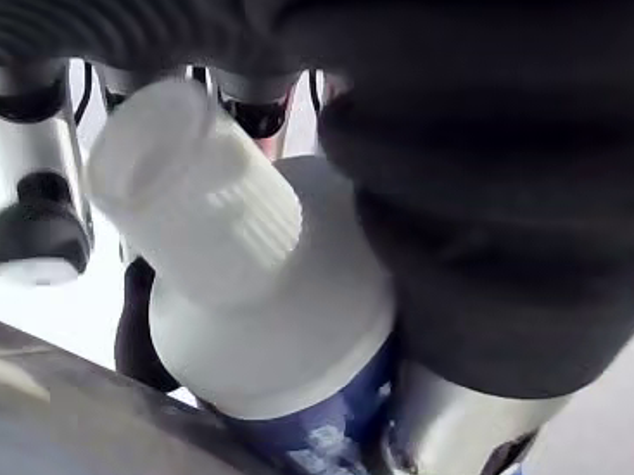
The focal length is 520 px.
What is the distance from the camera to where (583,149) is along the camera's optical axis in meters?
0.05

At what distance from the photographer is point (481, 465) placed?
3.75 inches

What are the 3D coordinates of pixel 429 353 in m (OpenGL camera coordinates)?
(0.017, -0.018, -0.080)

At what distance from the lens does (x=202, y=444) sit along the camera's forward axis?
8.7 centimetres

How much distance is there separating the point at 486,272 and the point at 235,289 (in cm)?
3.9

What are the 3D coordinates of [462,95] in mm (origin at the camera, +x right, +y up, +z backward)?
(14, 13, -55)

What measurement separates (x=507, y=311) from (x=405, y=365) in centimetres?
2.6

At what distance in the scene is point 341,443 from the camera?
90mm

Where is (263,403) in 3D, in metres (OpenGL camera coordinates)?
(-0.009, -0.028, -0.085)

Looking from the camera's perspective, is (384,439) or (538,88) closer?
(538,88)

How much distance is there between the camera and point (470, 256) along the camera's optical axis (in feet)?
0.21

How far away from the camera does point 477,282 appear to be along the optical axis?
2.54 inches

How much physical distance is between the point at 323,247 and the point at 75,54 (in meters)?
0.05

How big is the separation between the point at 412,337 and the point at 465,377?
1.0cm

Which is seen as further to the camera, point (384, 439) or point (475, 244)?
point (384, 439)

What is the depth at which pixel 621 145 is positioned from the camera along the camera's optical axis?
0.166 ft

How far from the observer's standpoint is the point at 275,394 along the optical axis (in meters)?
0.08

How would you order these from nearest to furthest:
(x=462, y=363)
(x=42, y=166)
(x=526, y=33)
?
(x=526, y=33), (x=462, y=363), (x=42, y=166)

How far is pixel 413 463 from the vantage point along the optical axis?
9.7cm

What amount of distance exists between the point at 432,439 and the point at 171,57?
7.6cm

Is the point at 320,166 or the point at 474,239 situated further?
the point at 320,166

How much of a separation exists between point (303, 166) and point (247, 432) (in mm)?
49

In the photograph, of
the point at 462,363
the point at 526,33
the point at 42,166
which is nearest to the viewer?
the point at 526,33
